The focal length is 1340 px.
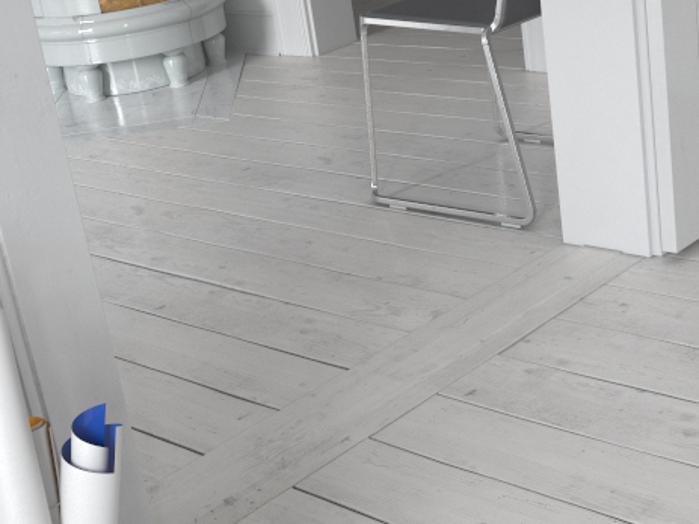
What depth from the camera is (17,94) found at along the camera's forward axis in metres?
1.54

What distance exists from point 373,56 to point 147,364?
2.51 meters

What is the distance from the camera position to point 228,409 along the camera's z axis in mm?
2361

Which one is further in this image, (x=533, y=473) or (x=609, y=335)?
(x=609, y=335)

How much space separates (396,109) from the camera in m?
4.13

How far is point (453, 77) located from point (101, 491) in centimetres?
328

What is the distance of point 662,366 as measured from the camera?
7.44ft

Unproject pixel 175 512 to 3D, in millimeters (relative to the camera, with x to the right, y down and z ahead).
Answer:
(-265, 383, 2044)

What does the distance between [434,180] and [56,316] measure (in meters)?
1.89

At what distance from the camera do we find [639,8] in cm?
254

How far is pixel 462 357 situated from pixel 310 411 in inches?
12.1

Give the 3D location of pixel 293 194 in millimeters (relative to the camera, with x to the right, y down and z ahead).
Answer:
(-144, -176, 3475)

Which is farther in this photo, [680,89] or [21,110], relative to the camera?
[680,89]

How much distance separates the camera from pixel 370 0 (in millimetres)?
5939

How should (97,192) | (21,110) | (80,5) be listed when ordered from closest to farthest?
(21,110) < (97,192) < (80,5)

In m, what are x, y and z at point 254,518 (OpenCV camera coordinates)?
(-0.14, 0.38, 2.00)

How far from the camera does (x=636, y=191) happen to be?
2681 mm

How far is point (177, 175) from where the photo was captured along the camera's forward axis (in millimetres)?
3795

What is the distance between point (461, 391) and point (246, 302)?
0.68m

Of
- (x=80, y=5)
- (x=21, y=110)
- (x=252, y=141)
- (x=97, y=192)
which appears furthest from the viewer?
(x=80, y=5)

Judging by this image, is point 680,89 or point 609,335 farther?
point 680,89

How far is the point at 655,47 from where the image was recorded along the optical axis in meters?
2.52

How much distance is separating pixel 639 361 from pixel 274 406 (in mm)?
639
